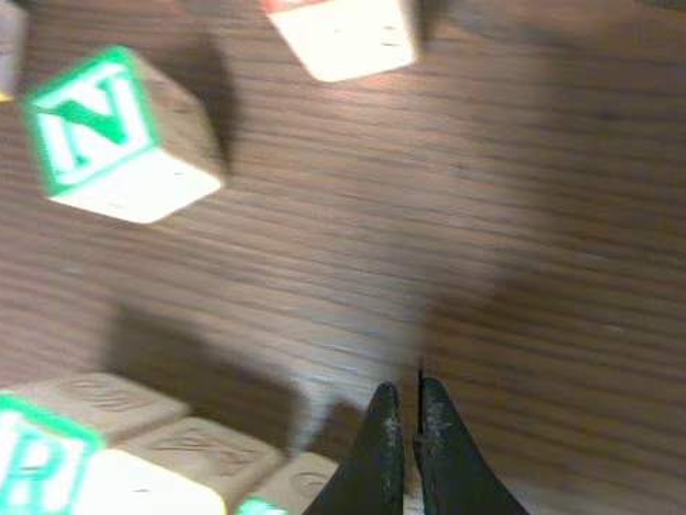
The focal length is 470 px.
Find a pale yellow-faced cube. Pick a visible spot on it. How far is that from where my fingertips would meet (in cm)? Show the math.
Where the fingertips would meet: pixel (397, 426), depth ≈ 9.5 cm
Pale yellow-faced cube: pixel (185, 469), depth ≈ 9.5 cm
Forward = object depth - fingertip depth = 9.5 - 9.5 = 0.0 cm
Right of the fingertips ≈ -4.4 cm
Down from the fingertips ≈ 0.9 cm
Straight-line distance = √(forward² + right² + down²) = √(0.0² + (-4.4)² + 0.9²) = 4.5 cm
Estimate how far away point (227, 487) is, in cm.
9.4
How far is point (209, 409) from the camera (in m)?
0.123
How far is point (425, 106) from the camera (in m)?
0.123
